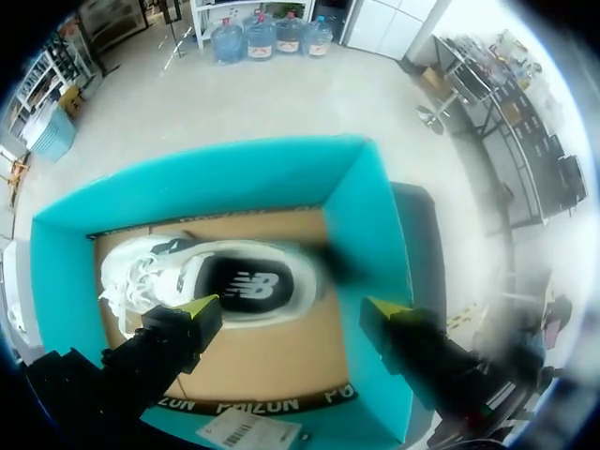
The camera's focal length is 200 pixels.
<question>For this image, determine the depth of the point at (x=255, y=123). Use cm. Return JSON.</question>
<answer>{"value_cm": 117.8}</answer>
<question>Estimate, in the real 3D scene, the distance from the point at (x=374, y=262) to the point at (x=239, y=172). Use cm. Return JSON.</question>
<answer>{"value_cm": 12.7}</answer>
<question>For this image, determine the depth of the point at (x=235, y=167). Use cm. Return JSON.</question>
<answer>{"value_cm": 14.0}</answer>
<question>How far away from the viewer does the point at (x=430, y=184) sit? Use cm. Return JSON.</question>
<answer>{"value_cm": 128.8}</answer>
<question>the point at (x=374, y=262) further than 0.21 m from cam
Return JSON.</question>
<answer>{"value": false}</answer>
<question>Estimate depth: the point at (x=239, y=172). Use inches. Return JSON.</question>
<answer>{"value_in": 5.8}</answer>
